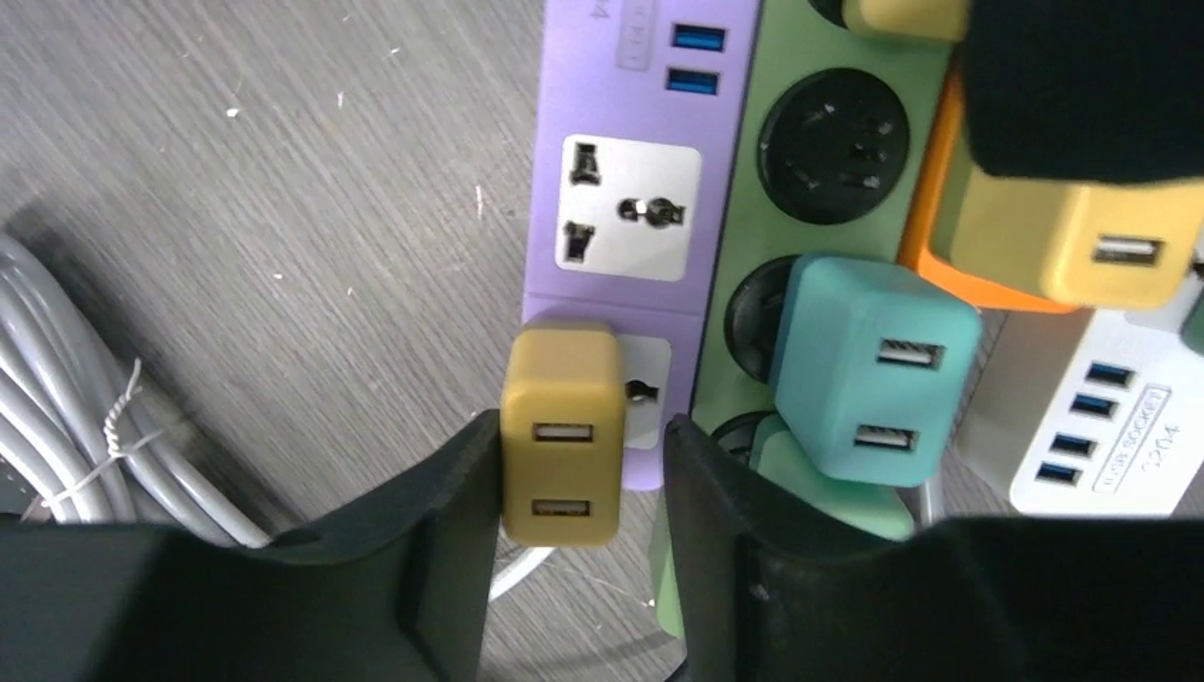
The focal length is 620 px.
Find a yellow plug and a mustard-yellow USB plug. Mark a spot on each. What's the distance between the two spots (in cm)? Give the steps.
Yellow plug: at (1078, 235), depth ≈ 10.8 cm
Mustard-yellow USB plug: at (561, 455), depth ≈ 12.6 cm
Offset in the image plane ≈ 10.2 cm
Depth offset = 12.6 − 10.8 = 1.8 cm
Straight-line distance = √(offset in the image plane² + depth offset²) = √(10.2² + 1.8²) = 10.4 cm
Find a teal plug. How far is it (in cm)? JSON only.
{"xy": [873, 370], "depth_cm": 11.7}
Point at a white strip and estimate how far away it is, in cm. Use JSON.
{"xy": [1108, 426], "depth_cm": 16.8}
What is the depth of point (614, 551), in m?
0.225
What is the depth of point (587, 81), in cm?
14.5
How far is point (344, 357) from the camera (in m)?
0.204
